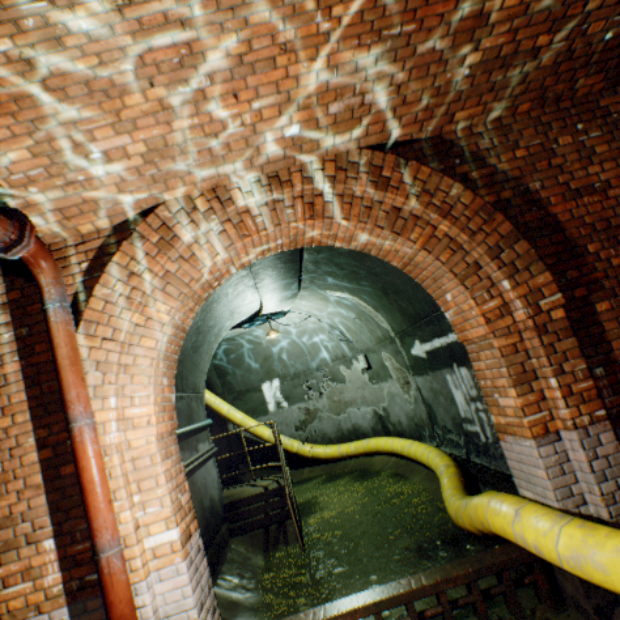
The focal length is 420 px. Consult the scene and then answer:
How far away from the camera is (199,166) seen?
3634mm

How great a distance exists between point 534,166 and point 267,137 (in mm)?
2626

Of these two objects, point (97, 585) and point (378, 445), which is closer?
point (97, 585)

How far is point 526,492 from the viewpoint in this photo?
4.10 meters

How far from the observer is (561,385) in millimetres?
3697

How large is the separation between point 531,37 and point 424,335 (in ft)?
15.8

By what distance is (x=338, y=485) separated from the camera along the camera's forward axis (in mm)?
10787

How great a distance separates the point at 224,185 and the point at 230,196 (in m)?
0.13

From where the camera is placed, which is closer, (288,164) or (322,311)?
(288,164)

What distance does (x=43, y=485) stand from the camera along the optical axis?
11.3ft

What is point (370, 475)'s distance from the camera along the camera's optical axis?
10.5 meters

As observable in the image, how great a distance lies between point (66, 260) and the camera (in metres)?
3.85

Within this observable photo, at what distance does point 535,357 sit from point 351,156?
99.0 inches

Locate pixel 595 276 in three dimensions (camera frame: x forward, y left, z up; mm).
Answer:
(4015, -2664, 306)

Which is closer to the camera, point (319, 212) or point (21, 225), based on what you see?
point (21, 225)

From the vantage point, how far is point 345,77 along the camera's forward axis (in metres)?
3.31

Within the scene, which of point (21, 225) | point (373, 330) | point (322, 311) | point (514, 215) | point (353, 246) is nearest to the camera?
point (21, 225)

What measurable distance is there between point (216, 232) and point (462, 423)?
5.40m

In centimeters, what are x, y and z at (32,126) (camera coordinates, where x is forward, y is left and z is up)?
(284, 190, 125)

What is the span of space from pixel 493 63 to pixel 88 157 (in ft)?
11.2

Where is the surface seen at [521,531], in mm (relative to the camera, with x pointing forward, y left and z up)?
(3539, -1783, -1880)

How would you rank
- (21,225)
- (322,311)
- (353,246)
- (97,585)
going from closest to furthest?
(21,225) → (97,585) → (353,246) → (322,311)

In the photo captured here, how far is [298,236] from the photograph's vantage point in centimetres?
436
